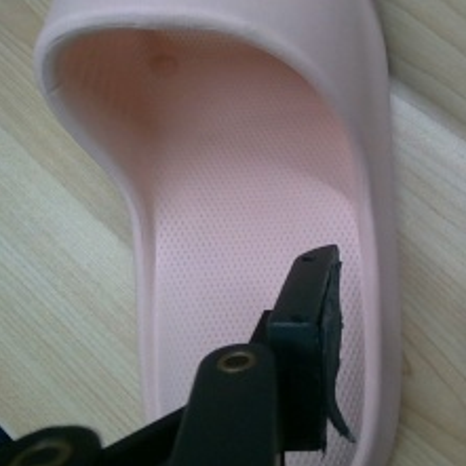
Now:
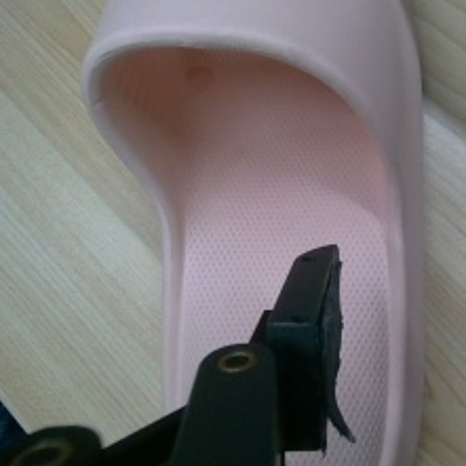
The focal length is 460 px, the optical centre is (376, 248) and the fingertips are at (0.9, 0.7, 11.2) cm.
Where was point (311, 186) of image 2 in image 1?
[280, 170]
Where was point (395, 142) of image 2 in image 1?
[362, 123]
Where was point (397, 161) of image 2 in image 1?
[364, 141]
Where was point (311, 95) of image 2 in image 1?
[276, 80]
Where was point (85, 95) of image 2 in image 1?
[40, 83]
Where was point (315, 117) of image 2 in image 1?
[282, 101]
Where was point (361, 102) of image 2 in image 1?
[325, 83]
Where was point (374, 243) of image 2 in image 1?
[344, 223]
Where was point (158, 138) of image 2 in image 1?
[121, 126]
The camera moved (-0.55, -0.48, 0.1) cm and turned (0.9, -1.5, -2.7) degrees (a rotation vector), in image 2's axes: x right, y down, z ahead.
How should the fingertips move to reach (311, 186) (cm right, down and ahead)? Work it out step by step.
Match in image 1: (280, 170)
Lens distortion: small
Without the rotation = (280, 170) rotated by (-0.9, 1.5, 2.7) degrees = (296, 174)
Disparity in x = 296 - 311 = -15 px
Pixels from centre = 296 - 376 = -80 px
Depth = (focal length * move right - pixels from centre * move ahead) / disparity = (460 * (-0.55) - (-80) * 0.1) / (-15) = (-253 - (-8)) / (-15) = -245 / (-15) = 16.3 cm
Right of the camera = (x - centre x) * depth / focal length = (311 - 376) * 16.3 / 460 = -2.3 cm
Down from the camera = (y - centre y) * depth / focal length = (186 - 248) * 16.3 / 460 = -2.2 cm
Offset = (right, down, depth) - fingertips = (-2.3, -2.2, 16.3) - (0.9, 0.7, 11.2) = (-3.2, -2.9, 5.1) cm
If I closed now, would that point be between the fingertips? no
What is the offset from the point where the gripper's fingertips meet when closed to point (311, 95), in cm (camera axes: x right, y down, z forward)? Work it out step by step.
Match in image 1: (276, 80)
Lens distortion: small
Without the rotation = (276, 80) rotated by (-0.9, 1.5, 2.7) degrees = (297, 85)
Disparity in x = 297 - 311 = -14 px
Pixels from centre = 297 - 376 = -79 px
Depth = (focal length * move right - pixels from centre * move ahead) / disparity = (460 * (-0.55) - (-79) * 0.1) / (-14) = (-253 - (-7.9)) / (-14) = -245.1 / (-14) = 17.5 cm
Right of the camera = (x - centre x) * depth / focal length = (311 - 376) * 17.5 / 460 = -2.5 cm
Down from the camera = (y - centre y) * depth / focal length = (95 - 248) * 17.5 / 460 = -5.8 cm
Offset = (right, down, depth) - fingertips = (-2.5, -5.8, 17.5) - (0.9, 0.7, 11.2) = (-3.4, -6.5, 6.3) cm
If I closed now, would that point be between the fingertips? no
